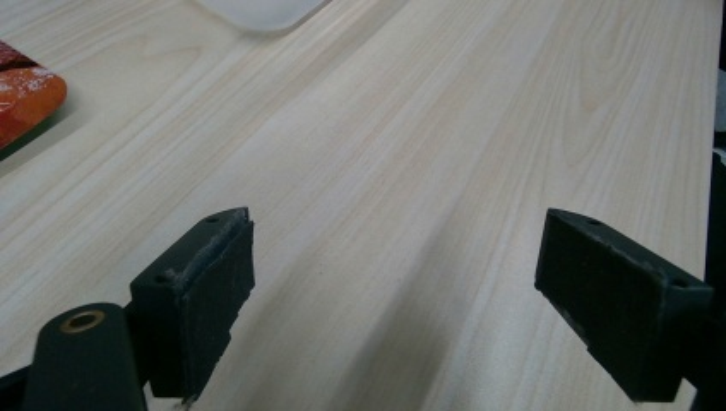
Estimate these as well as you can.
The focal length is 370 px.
| point (72, 127) distance to camera | 5.3 in. |
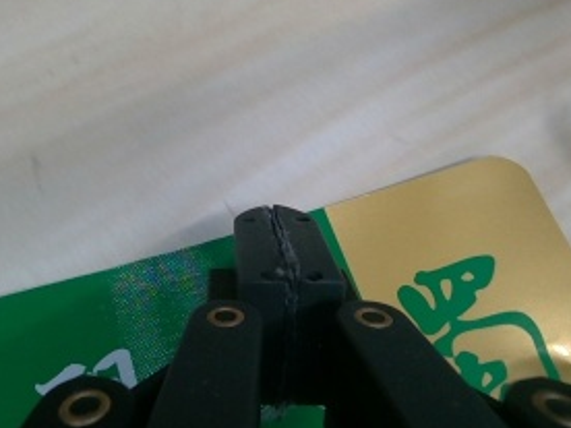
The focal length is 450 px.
| point (412, 218) distance to camera | 5.1 in. |
